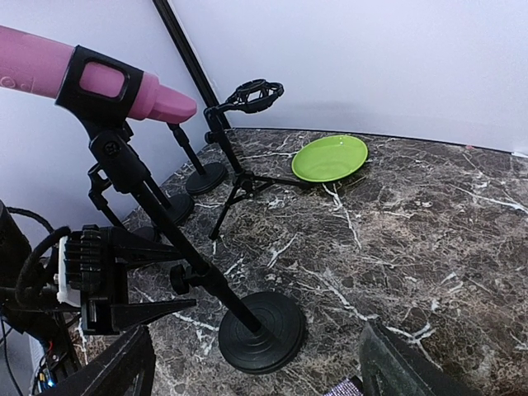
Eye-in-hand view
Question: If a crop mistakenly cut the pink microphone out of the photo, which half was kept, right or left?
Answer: right

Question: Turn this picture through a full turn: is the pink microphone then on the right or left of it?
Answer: left

